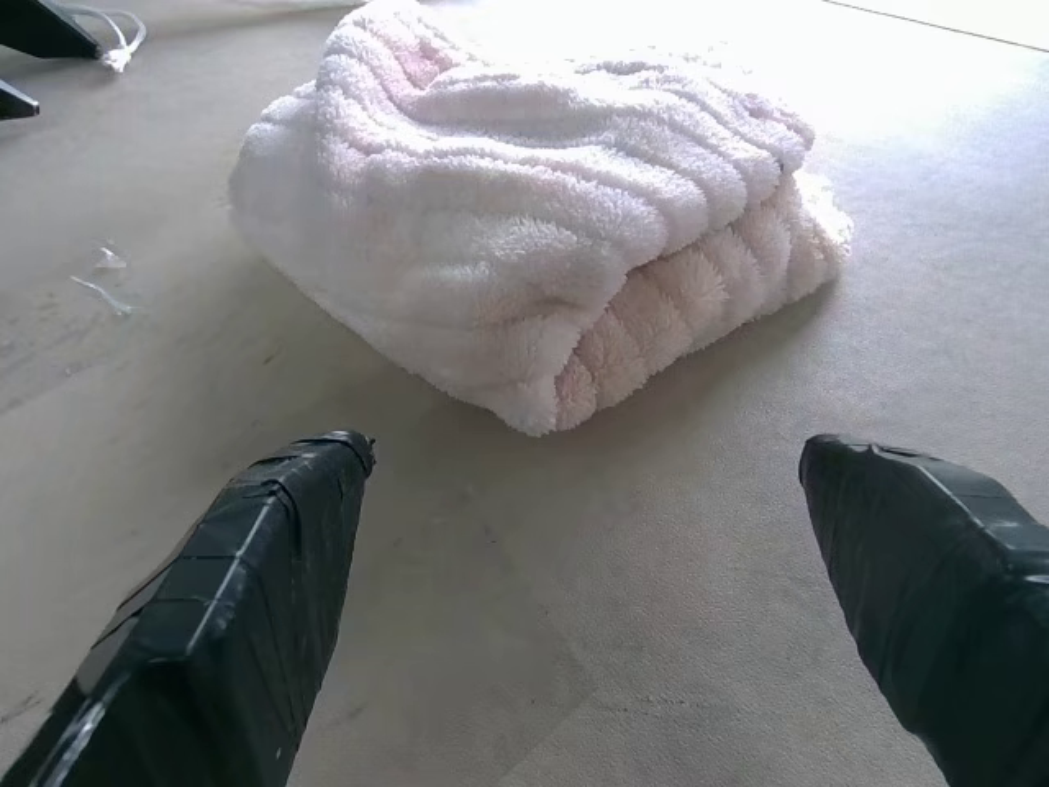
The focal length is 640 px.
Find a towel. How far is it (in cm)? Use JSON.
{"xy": [525, 232], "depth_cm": 12.6}
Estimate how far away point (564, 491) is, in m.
0.13
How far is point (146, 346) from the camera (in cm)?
17.4
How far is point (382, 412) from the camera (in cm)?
14.4
